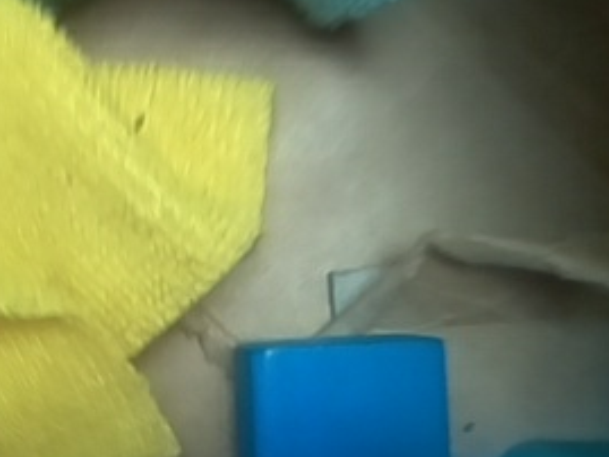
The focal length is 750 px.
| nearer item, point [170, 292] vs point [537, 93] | point [170, 292] |
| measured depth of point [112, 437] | 0.104 m |
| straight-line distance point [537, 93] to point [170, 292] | 0.074 m |
